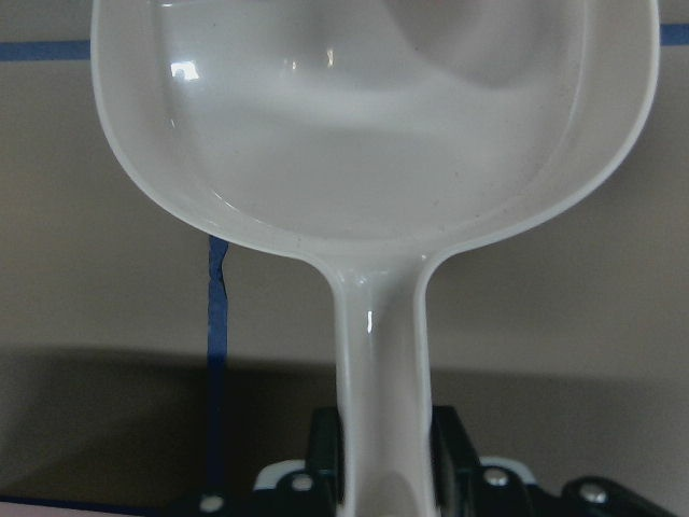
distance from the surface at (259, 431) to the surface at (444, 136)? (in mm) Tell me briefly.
The real-world distance between the surface at (259, 431) and the surface at (444, 136) is approximately 167 mm.
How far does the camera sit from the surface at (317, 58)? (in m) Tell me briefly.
Measured from the camera, the surface at (317, 58) is 0.23 m away.
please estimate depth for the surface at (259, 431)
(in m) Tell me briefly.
The camera is separated from the surface at (259, 431) by 0.25 m.
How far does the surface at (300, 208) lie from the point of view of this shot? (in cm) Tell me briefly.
From the lens, the surface at (300, 208) is about 22 cm away.
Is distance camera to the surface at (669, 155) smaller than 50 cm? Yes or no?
yes
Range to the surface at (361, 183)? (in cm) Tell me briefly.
The estimated depth of the surface at (361, 183) from the camera is 23 cm.
